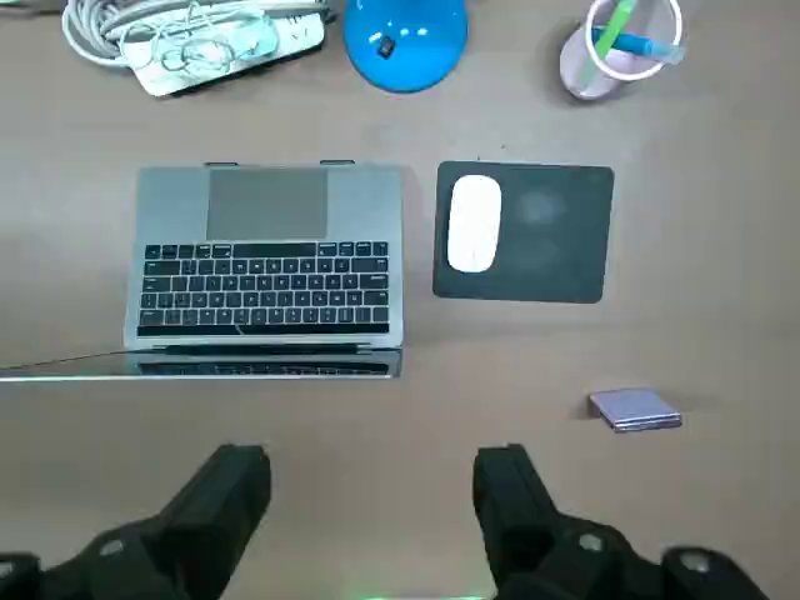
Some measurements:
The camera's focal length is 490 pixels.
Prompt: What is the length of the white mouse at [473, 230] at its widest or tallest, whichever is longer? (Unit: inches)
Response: 4.4 in

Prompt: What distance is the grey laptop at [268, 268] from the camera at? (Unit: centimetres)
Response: 53.4 cm

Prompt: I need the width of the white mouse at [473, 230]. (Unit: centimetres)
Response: 5.9 cm

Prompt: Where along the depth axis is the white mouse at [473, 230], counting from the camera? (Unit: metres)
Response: 0.559 m

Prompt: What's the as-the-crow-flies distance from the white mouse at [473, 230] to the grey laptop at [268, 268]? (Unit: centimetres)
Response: 23.5 cm

